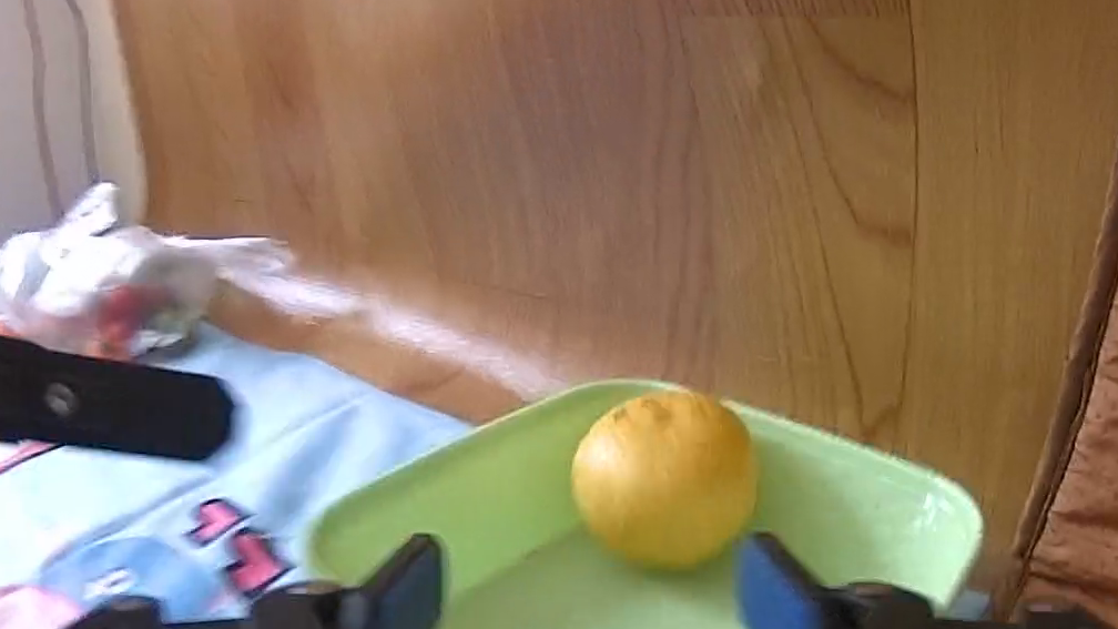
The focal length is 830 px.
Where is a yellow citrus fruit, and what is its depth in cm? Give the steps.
Position in the image: (666, 467)
Opposite edges: (579, 510), (754, 451)
Size in pixels = √((754 - 579)² + (510 - 451)²) = 185 px
Actual size ≈ 6.6 cm
Depth = focal length × actual size / size in pixels = 830 × 6.6 / 185 = 29.6 cm
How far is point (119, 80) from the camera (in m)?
0.657
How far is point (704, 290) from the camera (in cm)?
35.8
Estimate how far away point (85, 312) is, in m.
0.477
